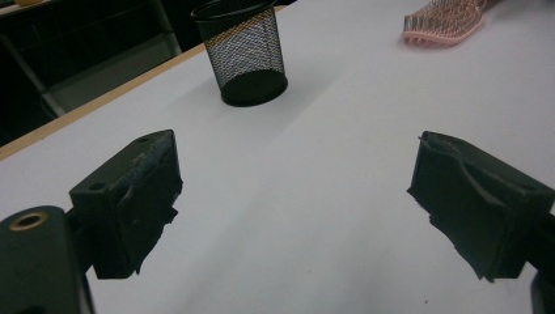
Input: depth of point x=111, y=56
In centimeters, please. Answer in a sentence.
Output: Measured from the camera, point x=111, y=56 is 158.3 centimeters away.
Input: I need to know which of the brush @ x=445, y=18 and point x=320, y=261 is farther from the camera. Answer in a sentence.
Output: Comparing how far the brush @ x=445, y=18 and point x=320, y=261 are from the camera, the farther is the brush @ x=445, y=18.
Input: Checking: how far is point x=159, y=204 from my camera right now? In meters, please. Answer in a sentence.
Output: The distance between the lens and point x=159, y=204 is 0.086 meters.
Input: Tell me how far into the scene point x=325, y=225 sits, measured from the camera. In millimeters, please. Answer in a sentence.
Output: Measured from the camera, point x=325, y=225 is 186 millimeters away.
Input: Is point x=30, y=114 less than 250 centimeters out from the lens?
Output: Yes.
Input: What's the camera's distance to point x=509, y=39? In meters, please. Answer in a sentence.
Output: Relative to the camera, point x=509, y=39 sits at a depth of 0.335 meters.
